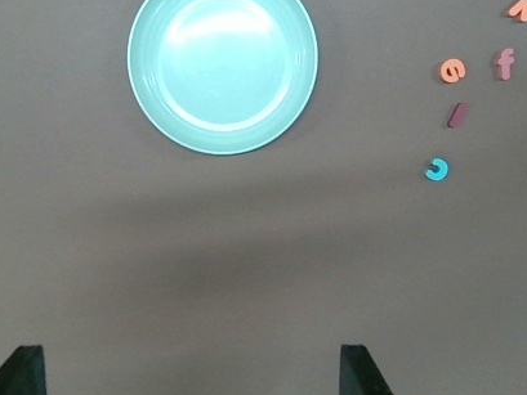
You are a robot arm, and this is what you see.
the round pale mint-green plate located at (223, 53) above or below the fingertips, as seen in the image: above
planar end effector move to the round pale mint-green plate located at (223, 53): right 7 mm / up 151 mm
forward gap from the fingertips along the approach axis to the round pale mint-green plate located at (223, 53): 384 mm
